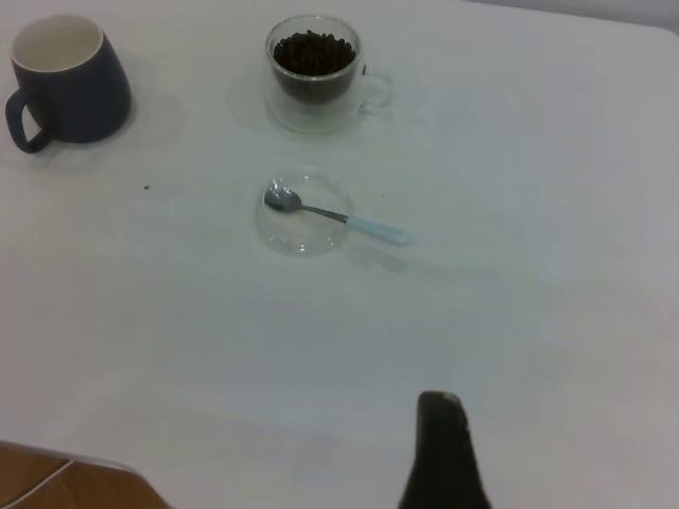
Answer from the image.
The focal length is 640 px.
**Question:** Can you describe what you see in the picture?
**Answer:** A dark mug, a clear glass cup filled with dark brown pieces, and a spoon lying across a small clear round dish are on a white table.

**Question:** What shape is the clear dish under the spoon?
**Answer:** Round

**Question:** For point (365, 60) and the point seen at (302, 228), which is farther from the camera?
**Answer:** point (365, 60)

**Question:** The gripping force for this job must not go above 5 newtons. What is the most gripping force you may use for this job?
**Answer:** I may use at most 5 newtons of gripping force.

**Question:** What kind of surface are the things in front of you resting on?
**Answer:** A white tabletop

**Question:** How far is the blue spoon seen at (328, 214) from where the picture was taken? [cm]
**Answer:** 57.3cm

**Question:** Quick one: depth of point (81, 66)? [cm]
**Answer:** 54.2cm

